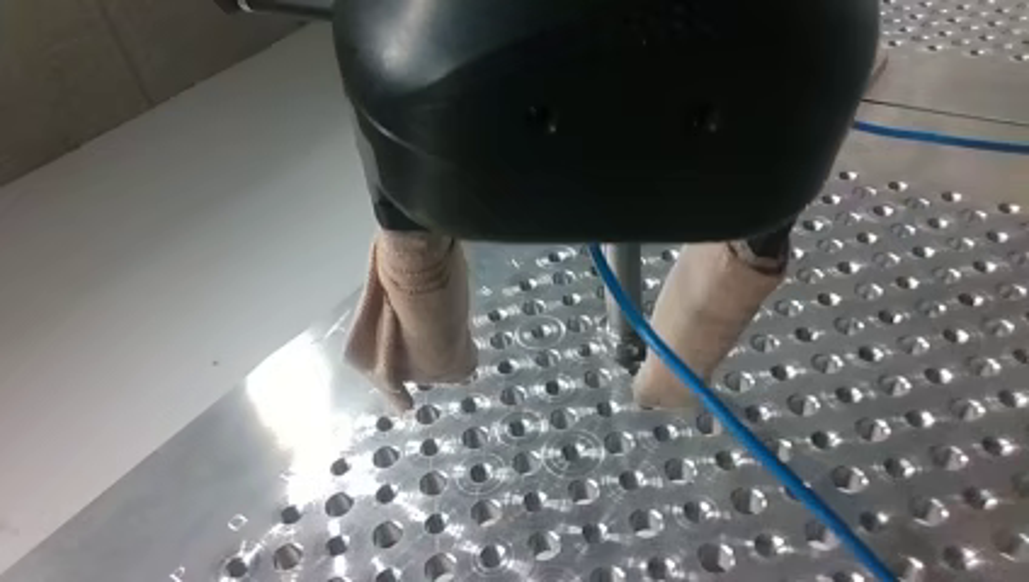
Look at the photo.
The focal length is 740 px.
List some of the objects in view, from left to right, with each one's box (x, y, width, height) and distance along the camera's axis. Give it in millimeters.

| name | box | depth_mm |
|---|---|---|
| metal rod | [604, 242, 39, 117] | 226 |
| blue cable | [854, 121, 175, 34] | 330 |

